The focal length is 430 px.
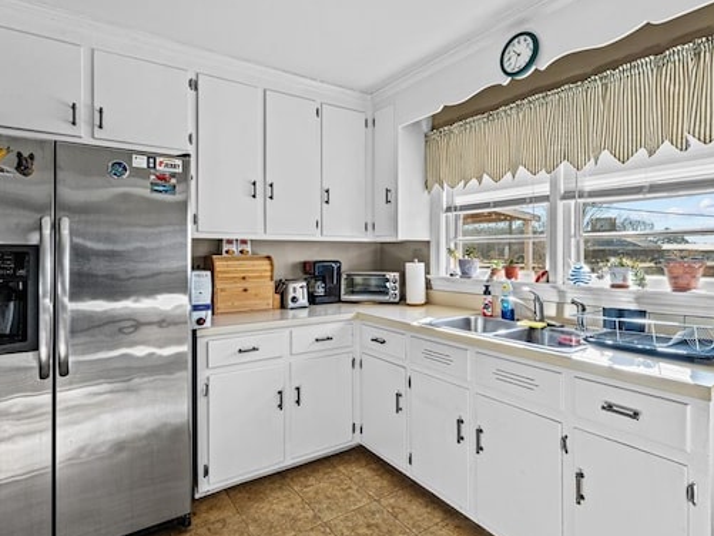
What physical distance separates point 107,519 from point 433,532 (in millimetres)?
1475

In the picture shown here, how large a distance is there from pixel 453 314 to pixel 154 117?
2120 millimetres

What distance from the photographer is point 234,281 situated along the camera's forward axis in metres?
2.83

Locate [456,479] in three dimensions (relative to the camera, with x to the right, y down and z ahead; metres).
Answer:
(0.49, 1.02, 2.12)

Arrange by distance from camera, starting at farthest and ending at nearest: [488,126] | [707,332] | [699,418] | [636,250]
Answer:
[488,126]
[636,250]
[707,332]
[699,418]

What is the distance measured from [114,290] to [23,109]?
1.06 metres

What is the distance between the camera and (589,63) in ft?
6.99

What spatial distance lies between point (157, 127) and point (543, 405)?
2.43 m

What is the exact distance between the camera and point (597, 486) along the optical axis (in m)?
1.55

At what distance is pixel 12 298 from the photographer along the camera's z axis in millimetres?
1767

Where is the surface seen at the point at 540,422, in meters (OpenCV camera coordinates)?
(0.73, 0.61, 1.73)

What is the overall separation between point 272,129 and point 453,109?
4.06 ft

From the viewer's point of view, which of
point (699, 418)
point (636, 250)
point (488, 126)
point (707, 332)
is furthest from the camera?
point (488, 126)

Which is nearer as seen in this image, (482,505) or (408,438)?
(482,505)

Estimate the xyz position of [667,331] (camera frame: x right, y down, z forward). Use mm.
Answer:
(1357, 275, 1871)

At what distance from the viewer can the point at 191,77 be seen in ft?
8.39

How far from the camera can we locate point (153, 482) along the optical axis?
2062 mm

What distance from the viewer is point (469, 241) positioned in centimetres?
301

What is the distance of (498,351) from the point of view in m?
1.87

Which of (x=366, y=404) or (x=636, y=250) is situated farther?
(x=366, y=404)

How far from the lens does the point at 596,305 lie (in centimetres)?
212

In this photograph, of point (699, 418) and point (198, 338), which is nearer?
point (699, 418)

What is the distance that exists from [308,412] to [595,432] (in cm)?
160
